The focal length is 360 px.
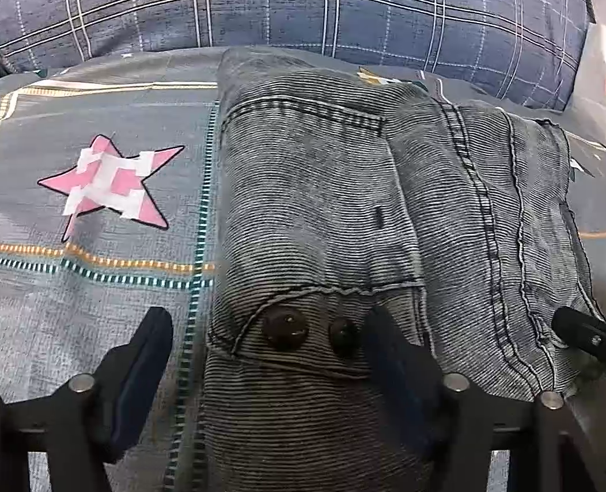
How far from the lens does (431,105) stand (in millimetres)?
180

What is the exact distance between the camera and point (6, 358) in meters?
0.125

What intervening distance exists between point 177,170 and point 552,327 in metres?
0.259

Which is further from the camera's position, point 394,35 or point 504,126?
point 394,35

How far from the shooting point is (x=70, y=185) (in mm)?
200

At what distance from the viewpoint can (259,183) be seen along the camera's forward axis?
0.455 ft

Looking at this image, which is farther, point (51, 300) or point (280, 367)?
point (51, 300)

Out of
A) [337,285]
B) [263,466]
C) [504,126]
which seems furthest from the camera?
[504,126]

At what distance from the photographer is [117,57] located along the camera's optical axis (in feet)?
1.103

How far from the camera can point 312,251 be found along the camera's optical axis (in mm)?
127

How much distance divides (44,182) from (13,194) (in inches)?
1.05

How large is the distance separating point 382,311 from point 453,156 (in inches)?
4.11

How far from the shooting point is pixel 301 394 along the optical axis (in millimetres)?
107

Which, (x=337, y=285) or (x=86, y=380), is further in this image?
(x=337, y=285)

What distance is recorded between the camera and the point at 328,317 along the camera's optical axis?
0.117m

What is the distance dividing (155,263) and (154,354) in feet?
0.321

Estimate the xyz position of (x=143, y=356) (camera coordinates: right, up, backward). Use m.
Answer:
(-0.042, -0.031, -0.085)

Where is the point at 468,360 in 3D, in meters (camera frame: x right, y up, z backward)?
(0.072, -0.050, -0.137)

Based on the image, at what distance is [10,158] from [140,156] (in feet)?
0.394

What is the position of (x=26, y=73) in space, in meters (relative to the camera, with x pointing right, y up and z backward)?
(-0.366, 0.226, -0.325)

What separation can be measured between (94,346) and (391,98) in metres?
0.200

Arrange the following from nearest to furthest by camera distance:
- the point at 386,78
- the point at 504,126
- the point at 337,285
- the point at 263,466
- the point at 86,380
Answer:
the point at 86,380 → the point at 263,466 → the point at 337,285 → the point at 504,126 → the point at 386,78

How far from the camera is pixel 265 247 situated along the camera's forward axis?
12.3 centimetres
